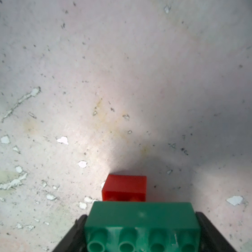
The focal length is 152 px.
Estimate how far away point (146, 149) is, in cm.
11.9
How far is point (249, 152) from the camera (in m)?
0.114
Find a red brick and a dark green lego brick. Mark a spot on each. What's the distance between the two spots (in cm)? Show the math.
Red brick: at (125, 187), depth: about 11.2 cm
Dark green lego brick: at (142, 227), depth: about 7.6 cm
Gap in the image plane: about 1.3 cm
Depth gap = 11.2 - 7.6 = 3.6 cm
Straight-line distance = sqrt(gap in the image plane^2 + depth gap^2) = sqrt(1.3^2 + 3.6^2) = 3.8 cm
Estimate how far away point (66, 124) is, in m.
0.118
